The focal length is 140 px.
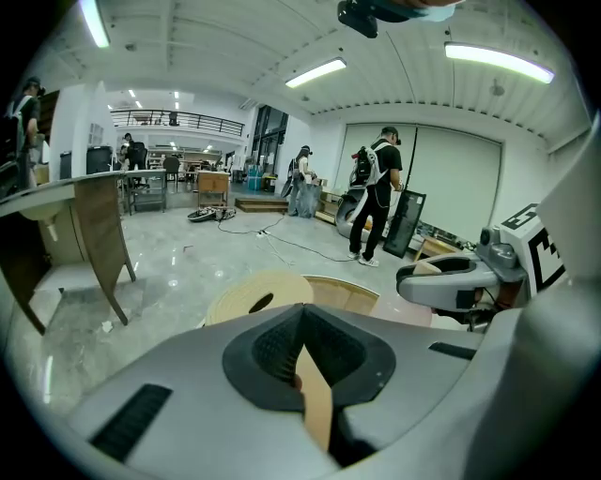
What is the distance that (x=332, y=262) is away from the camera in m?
1.594

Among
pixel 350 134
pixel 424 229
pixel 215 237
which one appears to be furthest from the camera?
pixel 350 134

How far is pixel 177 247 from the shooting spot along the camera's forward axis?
1.214 meters

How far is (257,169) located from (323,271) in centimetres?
469.8

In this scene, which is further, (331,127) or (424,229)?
(331,127)

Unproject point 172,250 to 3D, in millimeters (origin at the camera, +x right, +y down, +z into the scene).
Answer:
(-1303, 141, 1131)

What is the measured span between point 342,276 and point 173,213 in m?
2.973

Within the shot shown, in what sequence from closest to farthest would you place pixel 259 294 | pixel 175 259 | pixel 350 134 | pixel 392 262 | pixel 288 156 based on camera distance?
pixel 259 294
pixel 175 259
pixel 392 262
pixel 350 134
pixel 288 156

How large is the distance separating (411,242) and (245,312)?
3136 mm

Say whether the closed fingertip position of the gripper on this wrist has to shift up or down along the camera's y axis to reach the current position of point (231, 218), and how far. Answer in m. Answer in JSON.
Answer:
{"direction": "up", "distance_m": 0.369}

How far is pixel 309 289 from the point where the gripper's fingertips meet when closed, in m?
0.179

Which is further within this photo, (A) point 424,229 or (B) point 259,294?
(A) point 424,229

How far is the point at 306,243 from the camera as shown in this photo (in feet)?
6.483

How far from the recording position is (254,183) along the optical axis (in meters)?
4.855

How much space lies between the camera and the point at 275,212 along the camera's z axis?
3.338 meters

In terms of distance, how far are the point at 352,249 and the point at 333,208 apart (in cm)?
184.4

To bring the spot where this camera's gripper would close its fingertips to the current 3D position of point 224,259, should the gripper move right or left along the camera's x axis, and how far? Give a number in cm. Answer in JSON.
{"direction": "left", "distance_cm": 73.6}

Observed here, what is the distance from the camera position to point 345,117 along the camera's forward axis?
2.887 metres

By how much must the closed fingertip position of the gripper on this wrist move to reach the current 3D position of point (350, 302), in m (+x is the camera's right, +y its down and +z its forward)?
(0.178, 0.196, 0.382)

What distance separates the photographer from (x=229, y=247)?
4.751 feet

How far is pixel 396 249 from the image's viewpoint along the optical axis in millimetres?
2106

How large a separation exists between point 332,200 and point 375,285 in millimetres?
2714

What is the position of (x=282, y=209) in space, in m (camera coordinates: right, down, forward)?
(-0.502, -0.708, 3.584)

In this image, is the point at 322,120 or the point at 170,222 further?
the point at 322,120

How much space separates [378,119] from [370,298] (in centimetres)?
383.4

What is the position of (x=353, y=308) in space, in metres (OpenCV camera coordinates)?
(0.196, 0.273, 0.483)

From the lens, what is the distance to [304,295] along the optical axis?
10.38 inches
